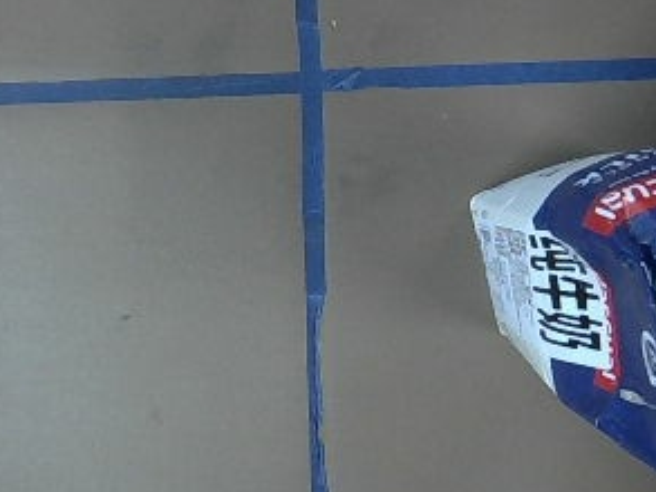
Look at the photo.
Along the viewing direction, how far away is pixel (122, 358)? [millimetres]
That's 506 millimetres.

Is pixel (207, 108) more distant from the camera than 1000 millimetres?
No.

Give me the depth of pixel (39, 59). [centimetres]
Somewhere near 48.1 centimetres.

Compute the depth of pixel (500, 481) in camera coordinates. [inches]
Looks like 20.6 inches.

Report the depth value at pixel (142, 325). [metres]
Pixel (142, 325) sits about 0.503 metres away.

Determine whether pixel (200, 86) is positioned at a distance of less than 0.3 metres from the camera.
No.

